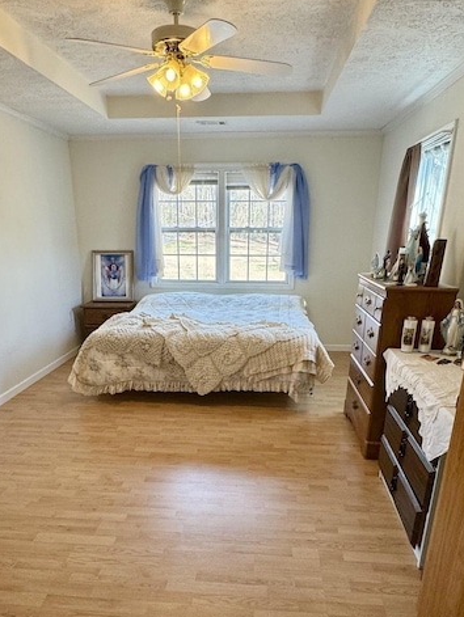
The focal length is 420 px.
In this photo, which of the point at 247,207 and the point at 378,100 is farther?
the point at 247,207

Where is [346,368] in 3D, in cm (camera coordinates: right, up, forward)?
(127, -73, 469)

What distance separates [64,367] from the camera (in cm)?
474

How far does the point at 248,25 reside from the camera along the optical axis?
3051 millimetres

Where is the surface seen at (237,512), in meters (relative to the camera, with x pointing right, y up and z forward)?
(0.03, -1.12, 2.13)

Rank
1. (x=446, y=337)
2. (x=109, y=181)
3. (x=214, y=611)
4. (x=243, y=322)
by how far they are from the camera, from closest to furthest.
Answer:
(x=214, y=611), (x=446, y=337), (x=243, y=322), (x=109, y=181)

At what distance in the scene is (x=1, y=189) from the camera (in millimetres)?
3894

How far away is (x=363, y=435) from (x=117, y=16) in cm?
301

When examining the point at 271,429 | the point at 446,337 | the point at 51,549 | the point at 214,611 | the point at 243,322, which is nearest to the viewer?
the point at 214,611

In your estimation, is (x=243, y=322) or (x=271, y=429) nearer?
(x=271, y=429)

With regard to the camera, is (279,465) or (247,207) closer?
(279,465)

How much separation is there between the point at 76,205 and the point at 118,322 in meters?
2.27

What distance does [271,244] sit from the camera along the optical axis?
547 centimetres

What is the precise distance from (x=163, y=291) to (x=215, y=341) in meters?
2.17

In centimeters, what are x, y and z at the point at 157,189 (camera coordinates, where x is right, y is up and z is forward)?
(-89, 132, 539)

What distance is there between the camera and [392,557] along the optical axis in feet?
5.93

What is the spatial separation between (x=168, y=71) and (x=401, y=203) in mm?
2355

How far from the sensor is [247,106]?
175 inches

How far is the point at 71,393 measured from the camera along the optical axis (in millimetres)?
3876

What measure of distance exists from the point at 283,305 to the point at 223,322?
979 millimetres

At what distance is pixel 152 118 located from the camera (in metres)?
4.57

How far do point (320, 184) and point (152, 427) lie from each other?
3507mm

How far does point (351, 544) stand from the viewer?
1.89 m
